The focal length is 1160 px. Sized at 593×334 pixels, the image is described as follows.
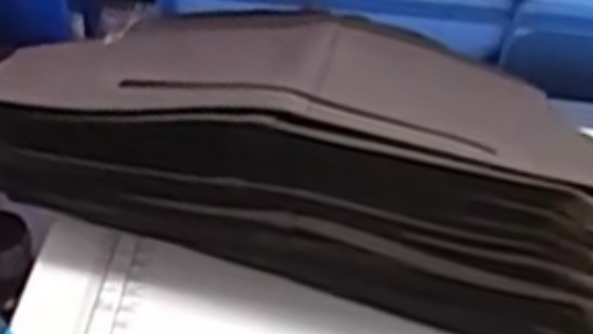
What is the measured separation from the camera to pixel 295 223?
0.453 metres

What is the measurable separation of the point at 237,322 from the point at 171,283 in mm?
33

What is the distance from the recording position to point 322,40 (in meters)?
0.577

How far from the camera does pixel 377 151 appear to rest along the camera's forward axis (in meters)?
0.454

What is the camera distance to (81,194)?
0.472m

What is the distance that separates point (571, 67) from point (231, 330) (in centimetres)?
27.7

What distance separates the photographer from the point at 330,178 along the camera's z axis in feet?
1.486

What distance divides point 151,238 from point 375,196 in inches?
4.17

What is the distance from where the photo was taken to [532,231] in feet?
1.452

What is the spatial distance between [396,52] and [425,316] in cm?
15.8

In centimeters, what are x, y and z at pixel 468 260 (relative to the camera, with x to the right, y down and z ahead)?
(6.6, 3.6, 44.5)

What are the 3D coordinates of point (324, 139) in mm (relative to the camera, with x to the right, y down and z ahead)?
(11, -11, 454)

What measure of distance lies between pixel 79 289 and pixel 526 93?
24.0cm

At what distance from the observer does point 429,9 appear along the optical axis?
24.57 inches

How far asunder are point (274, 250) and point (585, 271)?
12.2 cm

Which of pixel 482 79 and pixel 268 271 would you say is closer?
pixel 268 271

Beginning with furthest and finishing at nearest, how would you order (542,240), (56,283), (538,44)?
(538,44), (56,283), (542,240)

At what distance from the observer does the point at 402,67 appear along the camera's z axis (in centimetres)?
56.9

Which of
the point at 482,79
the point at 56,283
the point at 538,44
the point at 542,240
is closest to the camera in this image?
the point at 542,240

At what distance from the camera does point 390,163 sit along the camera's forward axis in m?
0.452

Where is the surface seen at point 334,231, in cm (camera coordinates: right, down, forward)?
(1.5, 2.5, 45.3)

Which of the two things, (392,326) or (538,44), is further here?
(538,44)

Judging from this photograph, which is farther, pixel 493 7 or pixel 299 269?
pixel 493 7
